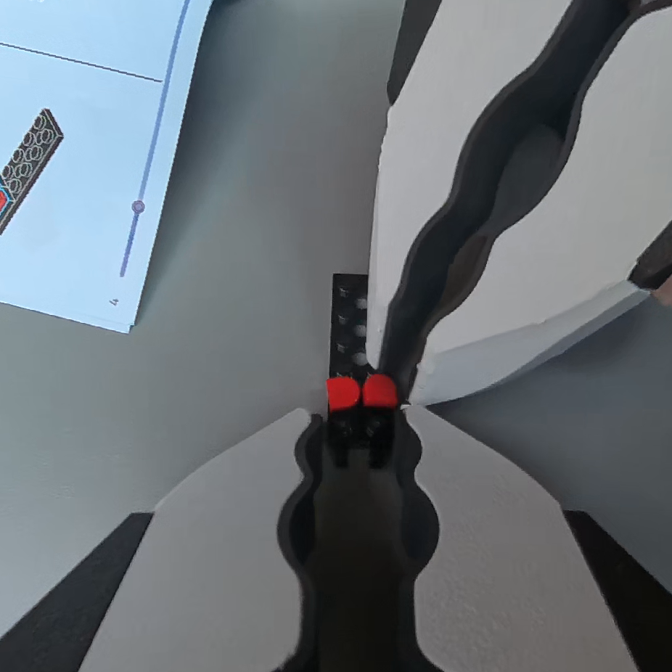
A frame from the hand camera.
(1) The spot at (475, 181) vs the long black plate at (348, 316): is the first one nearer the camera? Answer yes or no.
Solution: yes
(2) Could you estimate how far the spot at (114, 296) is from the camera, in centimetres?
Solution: Close to 16.3 centimetres.
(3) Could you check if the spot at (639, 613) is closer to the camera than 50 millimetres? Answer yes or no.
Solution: no
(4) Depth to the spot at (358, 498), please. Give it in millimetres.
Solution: Roughly 141 millimetres.
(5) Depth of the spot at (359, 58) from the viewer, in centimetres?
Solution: Looks like 20.2 centimetres.
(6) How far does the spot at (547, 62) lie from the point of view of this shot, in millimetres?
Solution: The depth is 113 millimetres.
